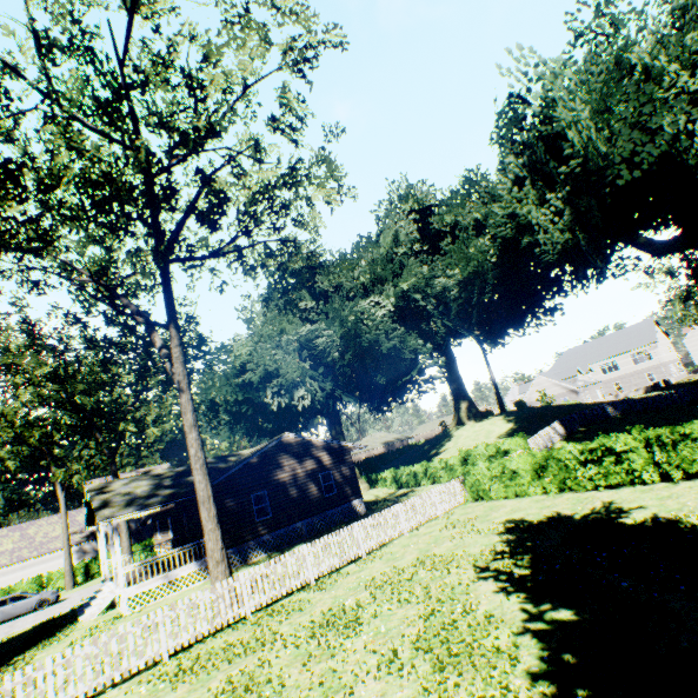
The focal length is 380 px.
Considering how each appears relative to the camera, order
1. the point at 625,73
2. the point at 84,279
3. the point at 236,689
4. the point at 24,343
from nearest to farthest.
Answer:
the point at 236,689
the point at 84,279
the point at 625,73
the point at 24,343

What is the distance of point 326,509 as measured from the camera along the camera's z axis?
25152 mm

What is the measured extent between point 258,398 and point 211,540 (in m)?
20.3

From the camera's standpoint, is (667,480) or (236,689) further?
(667,480)

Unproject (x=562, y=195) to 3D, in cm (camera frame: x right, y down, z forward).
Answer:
(1263, -905, 2254)

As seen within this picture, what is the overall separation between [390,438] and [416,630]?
7182 centimetres

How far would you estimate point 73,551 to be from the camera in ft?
151

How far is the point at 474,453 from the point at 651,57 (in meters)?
22.8

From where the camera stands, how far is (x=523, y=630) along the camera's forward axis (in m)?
6.98

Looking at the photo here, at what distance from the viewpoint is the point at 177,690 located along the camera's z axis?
8573 millimetres

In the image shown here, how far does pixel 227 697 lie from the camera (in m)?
7.63

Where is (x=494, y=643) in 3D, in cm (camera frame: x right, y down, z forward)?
(270, 545, 684)

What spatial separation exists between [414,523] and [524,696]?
12287mm

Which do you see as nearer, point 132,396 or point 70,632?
point 70,632

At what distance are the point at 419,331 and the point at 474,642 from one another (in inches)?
1333

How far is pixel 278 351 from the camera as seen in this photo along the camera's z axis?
32.9m

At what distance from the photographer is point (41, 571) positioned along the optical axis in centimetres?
4371

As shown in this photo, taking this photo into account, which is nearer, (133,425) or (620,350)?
(133,425)

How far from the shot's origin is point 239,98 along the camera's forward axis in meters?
13.9

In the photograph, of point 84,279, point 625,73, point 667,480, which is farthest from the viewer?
point 625,73

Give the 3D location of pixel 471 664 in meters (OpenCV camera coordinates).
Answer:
(2.11, 5.44, 6.35)

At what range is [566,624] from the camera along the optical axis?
22.2 ft

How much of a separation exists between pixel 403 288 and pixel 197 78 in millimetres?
25081
